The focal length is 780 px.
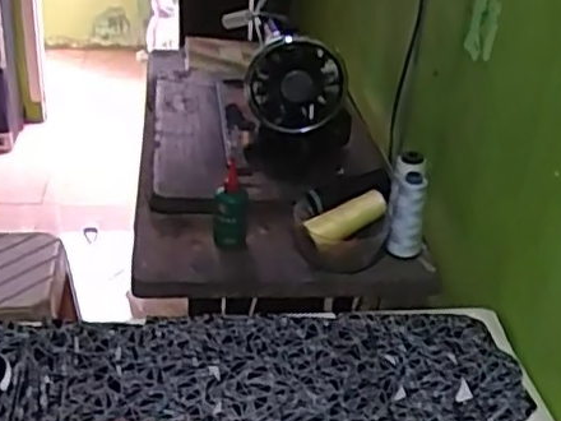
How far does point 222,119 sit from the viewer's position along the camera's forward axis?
137.3cm

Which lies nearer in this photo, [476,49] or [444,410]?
[444,410]

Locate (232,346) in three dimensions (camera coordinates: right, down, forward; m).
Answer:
(-0.051, 0.144, 0.823)

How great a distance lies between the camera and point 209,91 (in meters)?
1.491

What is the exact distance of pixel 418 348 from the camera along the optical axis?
84.9 centimetres

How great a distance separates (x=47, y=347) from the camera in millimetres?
802

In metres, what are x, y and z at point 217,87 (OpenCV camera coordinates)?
(-0.119, -0.232, 1.480)

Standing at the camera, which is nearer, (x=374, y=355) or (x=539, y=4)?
(x=374, y=355)

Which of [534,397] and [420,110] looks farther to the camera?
[420,110]

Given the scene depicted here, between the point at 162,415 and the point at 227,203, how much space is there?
33.8 centimetres

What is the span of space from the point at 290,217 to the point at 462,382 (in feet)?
1.221

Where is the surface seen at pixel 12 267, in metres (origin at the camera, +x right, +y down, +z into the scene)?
(-0.537, 0.114, 1.580)

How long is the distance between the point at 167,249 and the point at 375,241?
0.907 ft

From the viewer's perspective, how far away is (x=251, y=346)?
82.7 cm

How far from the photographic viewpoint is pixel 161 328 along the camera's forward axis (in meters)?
0.833

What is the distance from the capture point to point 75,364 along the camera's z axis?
79.0cm

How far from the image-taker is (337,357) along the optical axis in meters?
0.825

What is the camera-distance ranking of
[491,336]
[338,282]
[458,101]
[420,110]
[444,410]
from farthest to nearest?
[420,110] → [458,101] → [338,282] → [491,336] → [444,410]

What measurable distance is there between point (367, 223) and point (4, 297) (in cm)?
85.7

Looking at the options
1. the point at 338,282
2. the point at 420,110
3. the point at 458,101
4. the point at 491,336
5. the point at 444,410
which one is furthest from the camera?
the point at 420,110

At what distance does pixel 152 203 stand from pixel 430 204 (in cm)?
42.0

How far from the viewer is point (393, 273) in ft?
3.417

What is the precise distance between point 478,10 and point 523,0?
83mm
